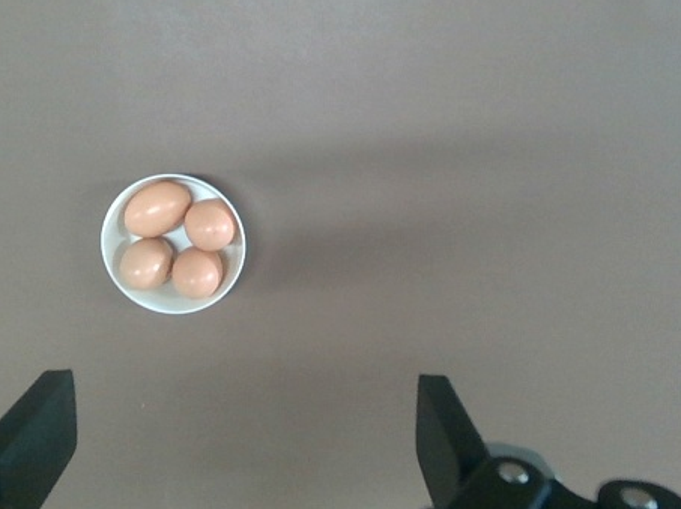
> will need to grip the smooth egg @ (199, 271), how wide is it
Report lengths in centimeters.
4.0 centimeters.
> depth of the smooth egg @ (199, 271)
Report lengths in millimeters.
479 millimeters.
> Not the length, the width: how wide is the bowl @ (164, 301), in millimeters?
122 millimeters.
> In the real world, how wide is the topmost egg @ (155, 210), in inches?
2.2 inches.
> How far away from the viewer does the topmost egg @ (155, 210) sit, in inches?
18.9 inches.
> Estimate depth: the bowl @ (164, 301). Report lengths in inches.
19.3 inches.
